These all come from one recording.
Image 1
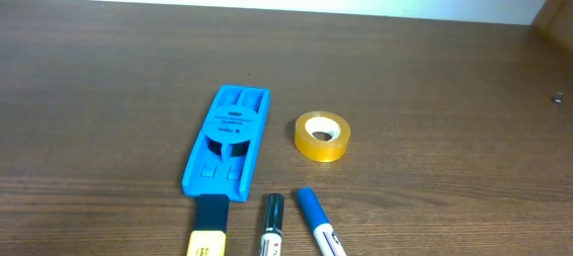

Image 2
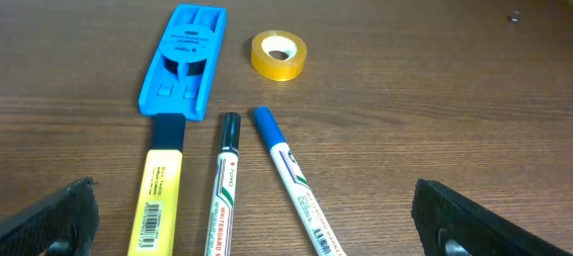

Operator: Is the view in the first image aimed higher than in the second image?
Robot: Yes
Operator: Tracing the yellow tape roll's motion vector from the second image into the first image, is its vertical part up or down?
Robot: Down
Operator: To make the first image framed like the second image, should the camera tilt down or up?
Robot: Down
